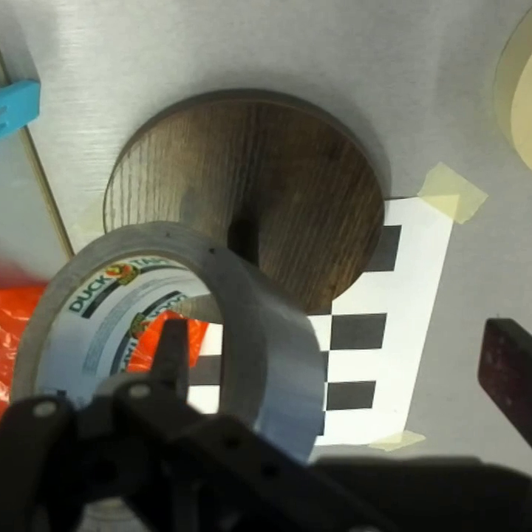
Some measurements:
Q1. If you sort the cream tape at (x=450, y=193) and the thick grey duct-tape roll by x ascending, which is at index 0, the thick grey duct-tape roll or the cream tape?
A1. The thick grey duct-tape roll.

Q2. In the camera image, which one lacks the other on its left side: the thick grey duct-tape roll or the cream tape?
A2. The thick grey duct-tape roll.

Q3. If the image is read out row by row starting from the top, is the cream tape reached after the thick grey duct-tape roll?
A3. No.

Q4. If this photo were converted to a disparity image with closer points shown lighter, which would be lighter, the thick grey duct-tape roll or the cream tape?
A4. The thick grey duct-tape roll.

